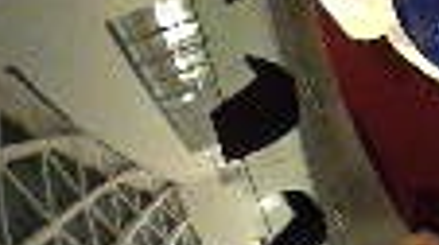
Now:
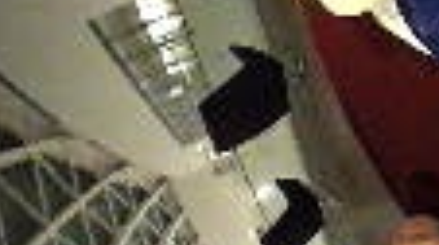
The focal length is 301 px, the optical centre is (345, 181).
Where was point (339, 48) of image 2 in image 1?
[352, 65]
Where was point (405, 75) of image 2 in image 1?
[414, 92]
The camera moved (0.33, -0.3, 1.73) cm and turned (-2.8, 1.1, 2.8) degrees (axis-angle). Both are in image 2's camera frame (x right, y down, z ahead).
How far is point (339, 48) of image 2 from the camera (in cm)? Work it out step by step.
Match in image 1: (352, 65)
Lens distortion: too large to triangulate
Depth by eye ≈ 39.9 cm
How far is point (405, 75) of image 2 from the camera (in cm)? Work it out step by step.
Match in image 1: (414, 92)
Lens distortion: too large to triangulate
Depth by eye ≈ 31.1 cm
